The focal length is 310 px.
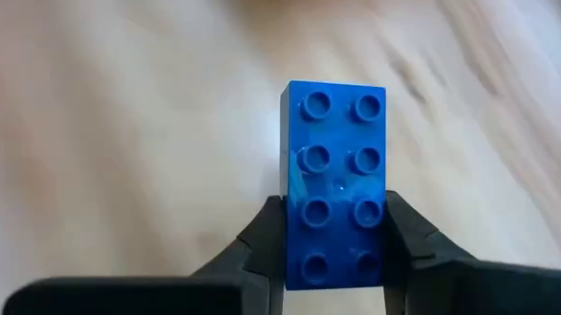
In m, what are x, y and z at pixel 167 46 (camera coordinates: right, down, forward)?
(-0.071, -0.070, 0.194)

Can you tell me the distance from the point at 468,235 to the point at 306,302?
0.337 ft

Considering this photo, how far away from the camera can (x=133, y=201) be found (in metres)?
0.18

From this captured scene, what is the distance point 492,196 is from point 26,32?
304 mm

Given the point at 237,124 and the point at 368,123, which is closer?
the point at 368,123

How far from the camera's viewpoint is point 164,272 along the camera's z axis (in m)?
0.17

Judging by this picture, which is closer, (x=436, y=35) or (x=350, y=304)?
(x=350, y=304)

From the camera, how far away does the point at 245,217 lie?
0.18 metres

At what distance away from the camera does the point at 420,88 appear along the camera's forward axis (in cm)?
19.4

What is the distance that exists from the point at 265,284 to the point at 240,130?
0.13 metres

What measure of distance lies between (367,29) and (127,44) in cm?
15.3

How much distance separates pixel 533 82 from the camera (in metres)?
0.20

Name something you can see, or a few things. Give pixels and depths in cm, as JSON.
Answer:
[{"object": "blue block", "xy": [334, 182], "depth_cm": 9.2}]

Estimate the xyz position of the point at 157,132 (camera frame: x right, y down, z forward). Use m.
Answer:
(-0.074, -0.015, 0.185)

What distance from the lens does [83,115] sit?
0.18 m

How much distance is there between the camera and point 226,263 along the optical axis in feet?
0.21

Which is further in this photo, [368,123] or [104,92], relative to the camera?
[104,92]

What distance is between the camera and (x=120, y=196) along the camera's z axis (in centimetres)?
17.8
